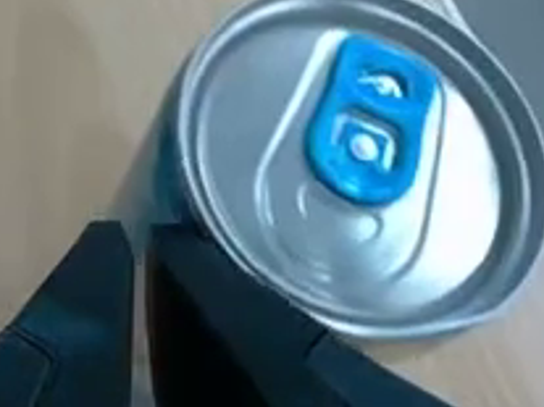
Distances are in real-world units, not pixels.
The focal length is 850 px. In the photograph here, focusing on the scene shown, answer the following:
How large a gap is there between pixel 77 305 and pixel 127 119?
0.601 ft

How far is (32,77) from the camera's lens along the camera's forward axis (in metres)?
0.25

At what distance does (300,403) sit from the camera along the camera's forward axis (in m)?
0.07

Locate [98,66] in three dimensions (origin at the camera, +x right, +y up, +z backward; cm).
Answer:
(-5.4, 4.2, -26.0)

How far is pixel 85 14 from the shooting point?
10.45 inches

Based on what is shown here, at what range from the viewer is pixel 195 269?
0.09m

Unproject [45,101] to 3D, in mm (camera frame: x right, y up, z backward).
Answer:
(-68, 31, -250)

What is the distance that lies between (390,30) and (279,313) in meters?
0.09

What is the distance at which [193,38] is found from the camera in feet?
0.90

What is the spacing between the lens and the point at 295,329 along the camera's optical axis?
0.08m

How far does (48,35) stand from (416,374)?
0.15 meters

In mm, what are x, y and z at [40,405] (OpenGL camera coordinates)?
(-17, -15, -61)

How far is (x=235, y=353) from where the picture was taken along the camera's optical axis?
0.239 ft

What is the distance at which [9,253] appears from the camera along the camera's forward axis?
9.07 inches

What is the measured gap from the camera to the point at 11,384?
64 mm
